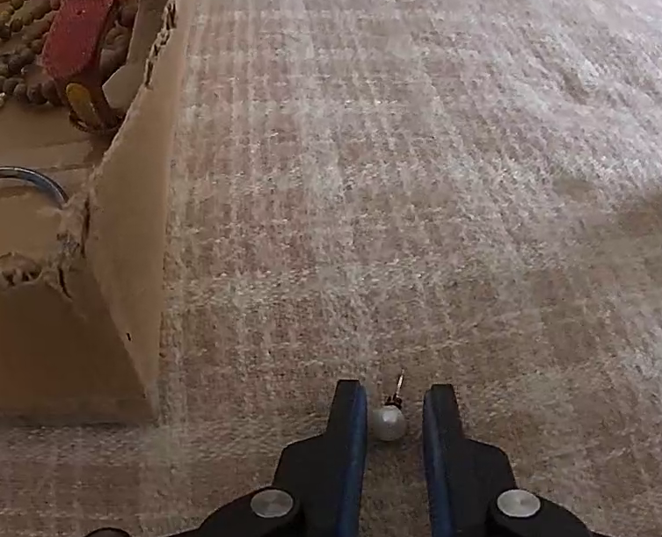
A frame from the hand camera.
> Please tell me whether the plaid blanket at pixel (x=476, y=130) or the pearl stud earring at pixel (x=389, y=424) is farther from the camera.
plaid blanket
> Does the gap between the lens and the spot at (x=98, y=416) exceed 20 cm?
no
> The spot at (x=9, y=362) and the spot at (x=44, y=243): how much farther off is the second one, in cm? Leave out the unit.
5.7
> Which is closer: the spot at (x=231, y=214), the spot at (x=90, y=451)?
spot at (x=90, y=451)
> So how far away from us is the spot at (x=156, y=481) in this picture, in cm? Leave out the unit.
11.0
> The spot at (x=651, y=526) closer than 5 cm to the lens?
no
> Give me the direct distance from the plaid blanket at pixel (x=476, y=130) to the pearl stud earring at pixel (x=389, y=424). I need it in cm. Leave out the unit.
11.9
